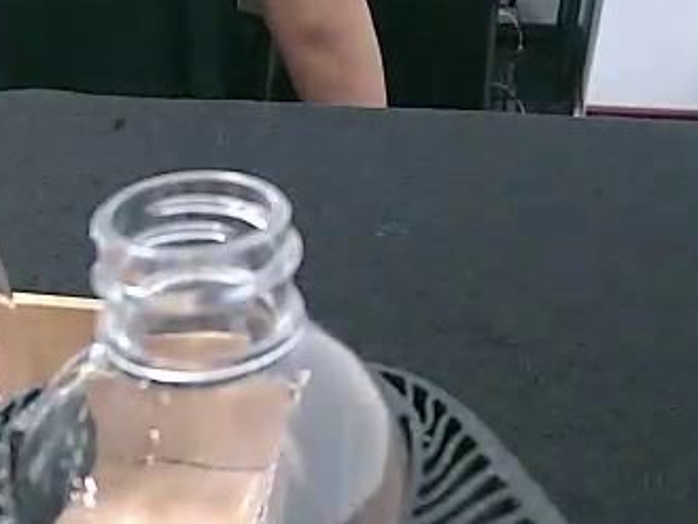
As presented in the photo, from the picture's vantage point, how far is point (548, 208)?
39.1cm

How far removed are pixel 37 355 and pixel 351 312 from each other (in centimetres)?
11.5

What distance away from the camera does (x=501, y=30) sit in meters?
1.991

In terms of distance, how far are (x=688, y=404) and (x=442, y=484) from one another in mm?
226

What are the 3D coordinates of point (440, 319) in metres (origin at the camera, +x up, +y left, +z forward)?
(-0.020, -0.032, 0.342)

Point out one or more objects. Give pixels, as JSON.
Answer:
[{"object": "open bottle", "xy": [198, 332]}]

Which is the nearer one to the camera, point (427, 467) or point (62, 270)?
point (427, 467)

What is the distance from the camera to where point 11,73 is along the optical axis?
661mm

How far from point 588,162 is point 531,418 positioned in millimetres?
150

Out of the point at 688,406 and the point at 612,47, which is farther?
the point at 612,47

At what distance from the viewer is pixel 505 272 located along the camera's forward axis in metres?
0.361

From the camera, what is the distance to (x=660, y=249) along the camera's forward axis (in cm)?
36.9

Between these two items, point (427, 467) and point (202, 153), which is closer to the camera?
point (427, 467)

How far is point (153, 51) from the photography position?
0.715 m

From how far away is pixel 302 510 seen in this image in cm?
10.5

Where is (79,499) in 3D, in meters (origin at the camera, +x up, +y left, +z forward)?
(-0.026, 0.029, 0.104)

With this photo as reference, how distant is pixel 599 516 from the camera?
27.7 cm
